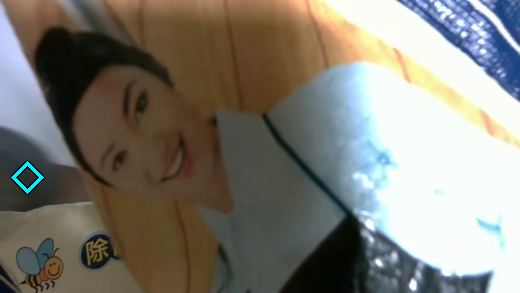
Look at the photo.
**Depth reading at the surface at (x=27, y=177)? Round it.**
Approximately 28 cm.

